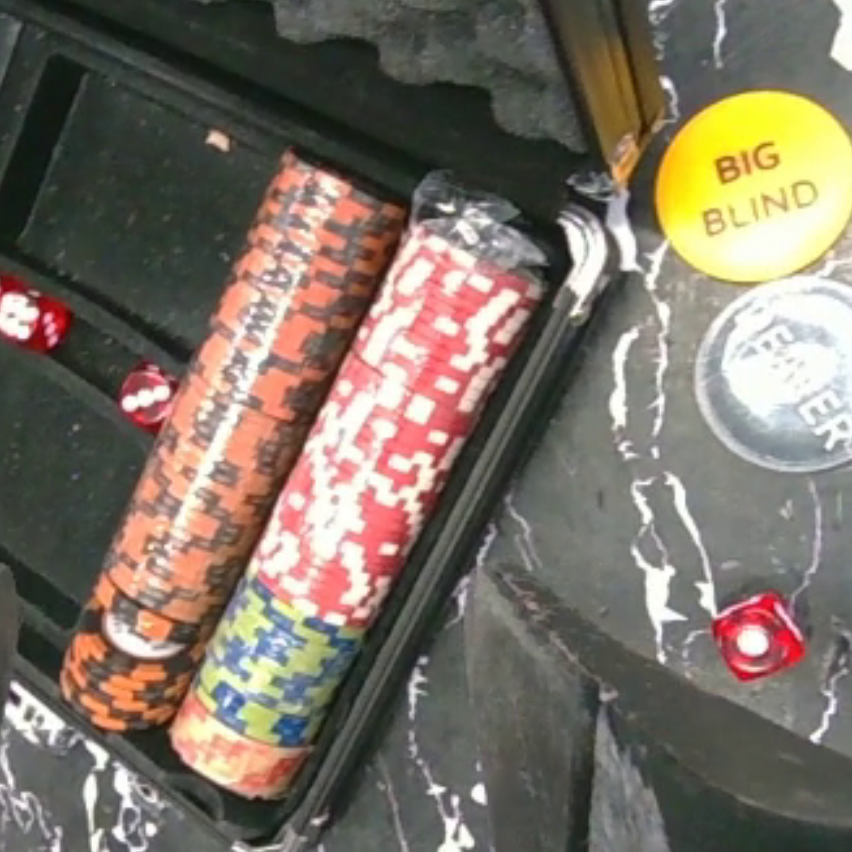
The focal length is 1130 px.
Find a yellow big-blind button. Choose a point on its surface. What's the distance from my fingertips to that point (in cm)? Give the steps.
Where the fingertips would meet: pixel (231, 583), depth ≈ 14.9 cm
Yellow big-blind button: pixel (762, 157), depth ≈ 28.9 cm
Forward = object depth − fingertip depth = 28.9 − 14.9 = 14.0 cm
Right of the fingertips ≈ 12.9 cm
Down from the fingertips ≈ -9.3 cm
Straight-line distance = √(forward² + right² + down²) = √(14.0² + 12.9² + (-9.3)²) = 21.2 cm
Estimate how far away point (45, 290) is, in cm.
37.9
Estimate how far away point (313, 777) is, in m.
0.322
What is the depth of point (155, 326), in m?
0.371
